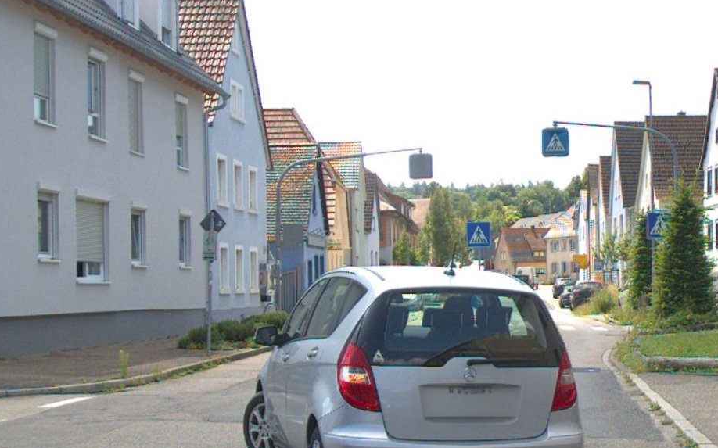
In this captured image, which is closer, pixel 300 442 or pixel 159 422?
pixel 300 442

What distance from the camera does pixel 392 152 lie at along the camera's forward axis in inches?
1779

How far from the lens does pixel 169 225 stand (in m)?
32.9

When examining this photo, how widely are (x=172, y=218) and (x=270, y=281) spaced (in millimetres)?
10527

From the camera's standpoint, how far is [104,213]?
28995 mm

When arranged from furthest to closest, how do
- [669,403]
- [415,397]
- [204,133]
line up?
[204,133], [669,403], [415,397]

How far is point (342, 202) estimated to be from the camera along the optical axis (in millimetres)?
65226

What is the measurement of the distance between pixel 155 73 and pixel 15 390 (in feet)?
50.6

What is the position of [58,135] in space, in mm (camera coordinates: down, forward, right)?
(-1674, 26496, -5993)

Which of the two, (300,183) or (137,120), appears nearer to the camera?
(137,120)

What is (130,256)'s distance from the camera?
99.3 ft

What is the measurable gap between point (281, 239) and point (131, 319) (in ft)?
47.1

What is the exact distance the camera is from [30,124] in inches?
994

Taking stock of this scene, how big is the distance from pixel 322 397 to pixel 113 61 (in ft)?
74.3

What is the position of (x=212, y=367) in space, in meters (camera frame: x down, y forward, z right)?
(2.50, 23.46, -2.66)

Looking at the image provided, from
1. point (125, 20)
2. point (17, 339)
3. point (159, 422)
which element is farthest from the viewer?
point (125, 20)

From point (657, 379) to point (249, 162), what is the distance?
2525 cm

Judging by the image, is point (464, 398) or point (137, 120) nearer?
point (464, 398)

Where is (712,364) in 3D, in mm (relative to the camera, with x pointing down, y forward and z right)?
(2136, 19597, 5629)

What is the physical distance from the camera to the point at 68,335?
1059 inches

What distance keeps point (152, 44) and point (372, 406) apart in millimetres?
26006

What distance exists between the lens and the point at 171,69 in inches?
1264

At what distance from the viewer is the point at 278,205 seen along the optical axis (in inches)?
1752
